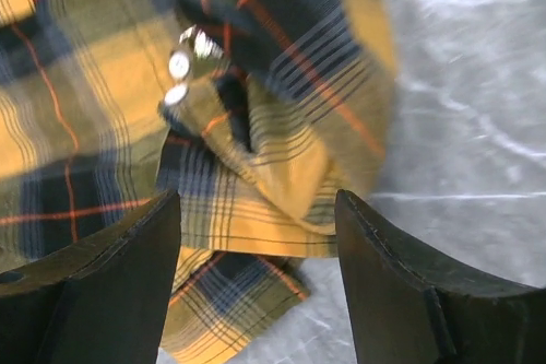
Q1. Give the horizontal offset in the image from the fingertips to the garment at pixel (58,78).
A1. left: 11.4 centimeters

Q2. Along the approach direction, how far must the gripper still advance to reach the garment at pixel (58,78)?
A2. 9.8 centimeters

